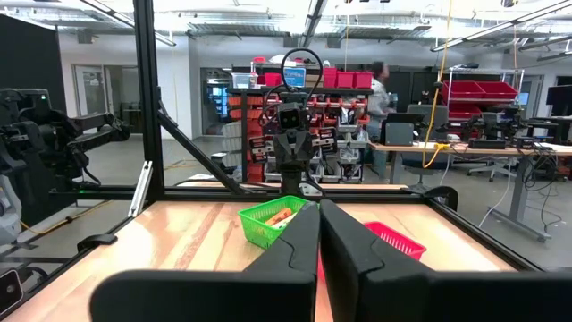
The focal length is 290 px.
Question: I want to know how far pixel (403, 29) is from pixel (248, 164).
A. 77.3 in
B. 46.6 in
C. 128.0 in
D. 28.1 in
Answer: C

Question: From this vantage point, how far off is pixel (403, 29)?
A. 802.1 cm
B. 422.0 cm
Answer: B

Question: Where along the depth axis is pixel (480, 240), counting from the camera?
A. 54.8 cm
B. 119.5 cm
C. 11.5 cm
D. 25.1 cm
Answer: A

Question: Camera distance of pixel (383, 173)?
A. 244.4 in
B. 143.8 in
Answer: B

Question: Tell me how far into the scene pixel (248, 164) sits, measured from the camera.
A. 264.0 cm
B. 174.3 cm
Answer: A

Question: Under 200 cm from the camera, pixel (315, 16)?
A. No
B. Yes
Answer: A

